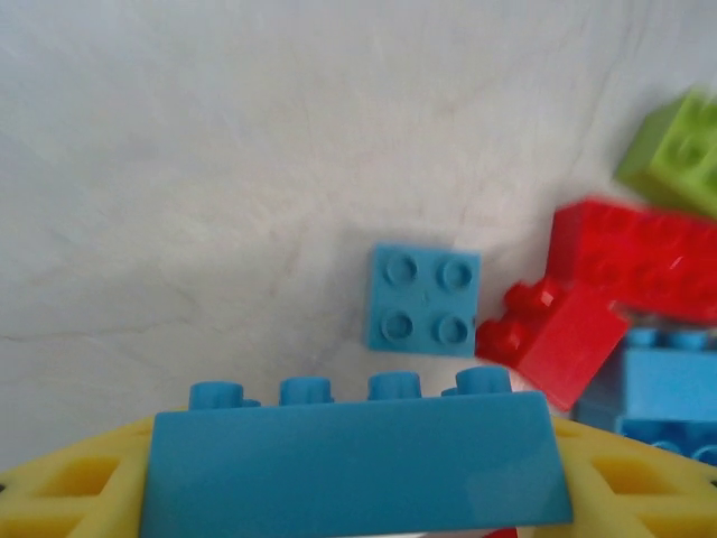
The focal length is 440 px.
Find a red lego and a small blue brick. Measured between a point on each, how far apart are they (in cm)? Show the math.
Red lego: at (558, 331), depth: about 11.9 cm
Small blue brick: at (421, 308), depth: about 12.8 cm
Difference across the image: about 3.6 cm
Depth difference = 12.8 - 11.9 = 0.9 cm
Straight-line distance = sqrt(difference across the image^2 + depth difference^2) = sqrt(3.6^2 + 0.9^2) = 3.7 cm
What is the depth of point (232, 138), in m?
0.15
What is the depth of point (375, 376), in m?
0.08
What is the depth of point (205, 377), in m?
0.14
